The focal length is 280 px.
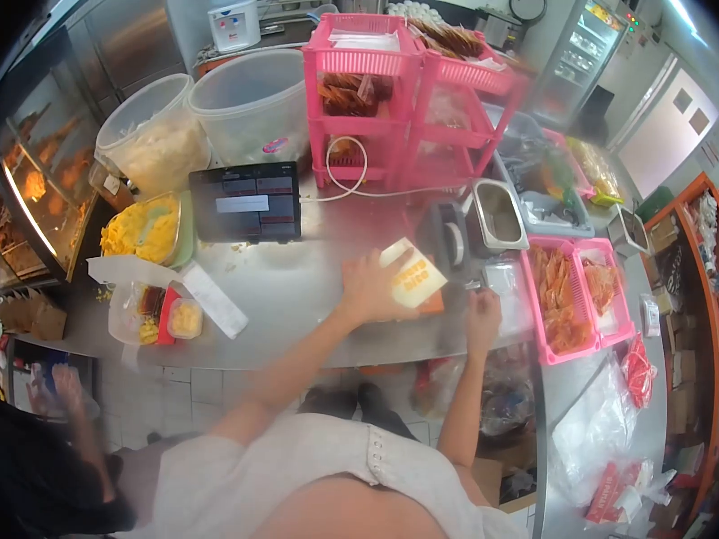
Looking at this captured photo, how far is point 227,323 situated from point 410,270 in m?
0.361

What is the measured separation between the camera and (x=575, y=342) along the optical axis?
1.502 ft

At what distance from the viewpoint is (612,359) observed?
0.472 m

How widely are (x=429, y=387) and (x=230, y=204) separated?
0.704 metres

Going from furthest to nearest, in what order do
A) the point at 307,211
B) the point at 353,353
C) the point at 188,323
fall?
the point at 307,211 > the point at 353,353 > the point at 188,323

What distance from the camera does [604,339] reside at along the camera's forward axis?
45.3 cm

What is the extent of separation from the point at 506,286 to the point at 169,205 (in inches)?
32.20

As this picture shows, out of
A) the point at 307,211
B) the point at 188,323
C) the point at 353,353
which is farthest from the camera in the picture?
the point at 307,211

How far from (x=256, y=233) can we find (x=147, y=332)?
32.5cm

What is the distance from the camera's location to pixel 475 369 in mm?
398

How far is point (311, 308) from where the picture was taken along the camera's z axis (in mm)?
556

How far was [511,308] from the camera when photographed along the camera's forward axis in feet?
1.720

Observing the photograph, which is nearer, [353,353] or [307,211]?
[353,353]

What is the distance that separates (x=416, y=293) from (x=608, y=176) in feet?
3.047

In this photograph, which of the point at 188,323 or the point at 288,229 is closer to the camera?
the point at 188,323

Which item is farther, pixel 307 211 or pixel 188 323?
pixel 307 211

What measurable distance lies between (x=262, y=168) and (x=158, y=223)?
0.915 feet

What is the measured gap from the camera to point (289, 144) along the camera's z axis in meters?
0.584

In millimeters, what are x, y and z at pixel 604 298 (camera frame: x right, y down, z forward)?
(665, 71, 530)

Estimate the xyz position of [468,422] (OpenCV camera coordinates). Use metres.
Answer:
(0.176, 0.246, 0.372)

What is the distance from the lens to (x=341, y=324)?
384 millimetres

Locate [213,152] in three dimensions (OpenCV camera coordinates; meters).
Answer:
(-0.420, -0.337, 0.663)

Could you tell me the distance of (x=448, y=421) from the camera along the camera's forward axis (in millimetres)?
383
